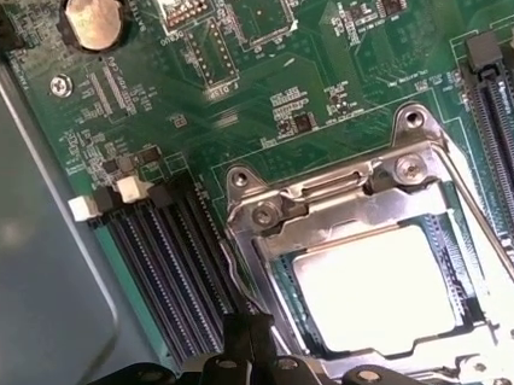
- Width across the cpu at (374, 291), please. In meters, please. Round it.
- approximately 0.04 meters
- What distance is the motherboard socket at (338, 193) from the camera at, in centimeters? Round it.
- approximately 15 centimeters
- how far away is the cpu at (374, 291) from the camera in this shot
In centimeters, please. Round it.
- approximately 15 centimeters
